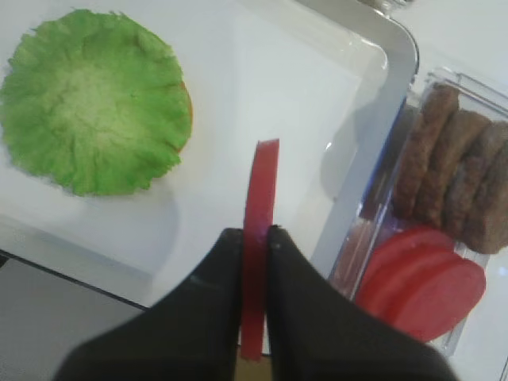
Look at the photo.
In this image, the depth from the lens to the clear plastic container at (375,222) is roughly 27 cm.
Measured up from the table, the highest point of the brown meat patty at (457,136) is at 6 cm.
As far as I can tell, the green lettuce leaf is 25 cm from the camera.
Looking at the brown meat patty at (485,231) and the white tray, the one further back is the white tray.
